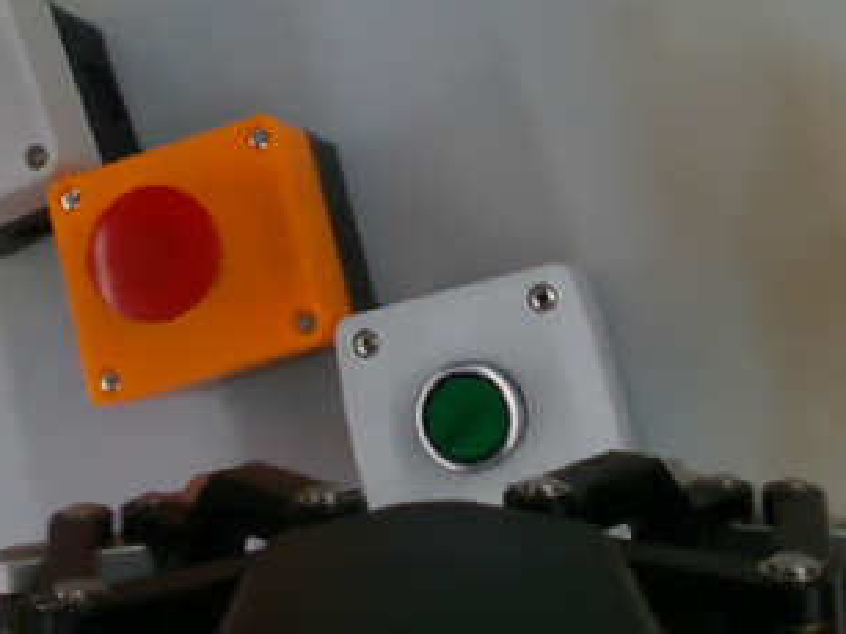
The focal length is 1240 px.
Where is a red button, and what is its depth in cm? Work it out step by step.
Position in the image: (152, 238)
Endpoints: (154, 188), (154, 321)
Size in the image = 321 − 188 = 133 px
Real size ≈ 3.8 cm
Depth = focal length × real size / size in the image = 1240 × 3.8 / 133 = 35.4 cm
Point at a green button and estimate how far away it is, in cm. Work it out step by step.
Position in the image: (467, 412)
Endpoints: (467, 373), (467, 467)
Size in the image = 467 − 373 = 94 px
Real size ≈ 2.5 cm
Depth = focal length × real size / size in the image = 1240 × 2.5 / 94 = 33.0 cm
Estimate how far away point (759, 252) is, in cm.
40.6
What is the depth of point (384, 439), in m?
0.352
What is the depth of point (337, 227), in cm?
41.4
